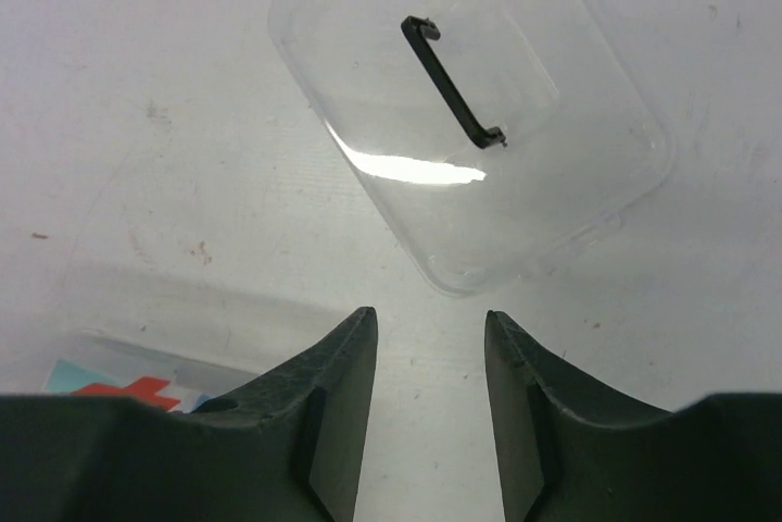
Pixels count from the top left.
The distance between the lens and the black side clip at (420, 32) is 9.7 inches.
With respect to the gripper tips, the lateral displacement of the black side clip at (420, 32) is 0.2 inches left.
